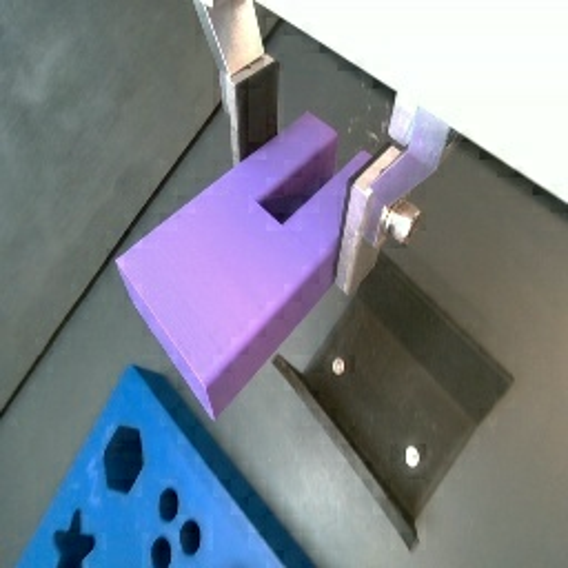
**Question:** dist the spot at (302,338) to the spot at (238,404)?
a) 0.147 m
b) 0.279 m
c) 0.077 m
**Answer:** c) 0.077 m

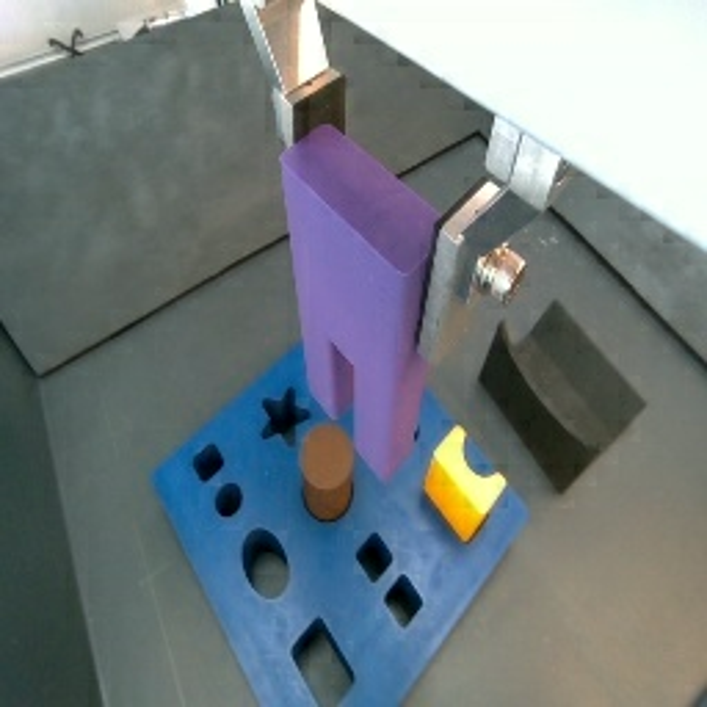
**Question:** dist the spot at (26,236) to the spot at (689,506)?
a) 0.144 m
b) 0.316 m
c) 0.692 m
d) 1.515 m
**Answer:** c) 0.692 m

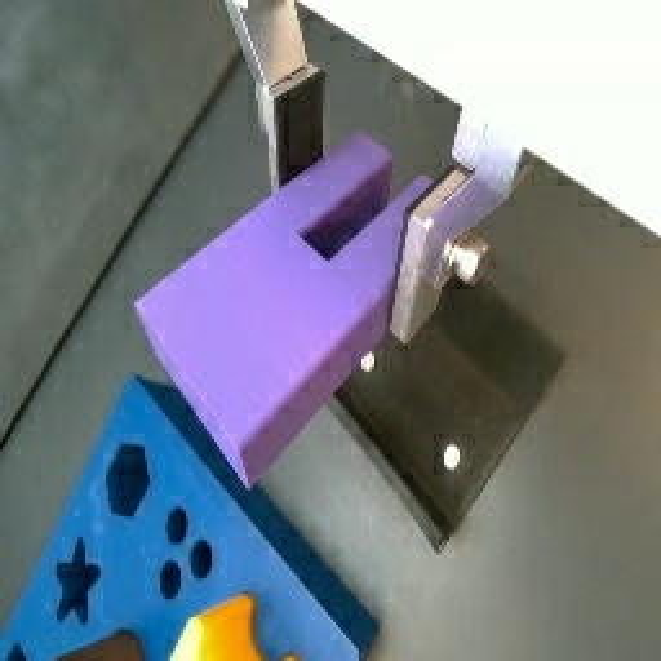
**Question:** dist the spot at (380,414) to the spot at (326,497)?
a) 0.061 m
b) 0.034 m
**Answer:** a) 0.061 m

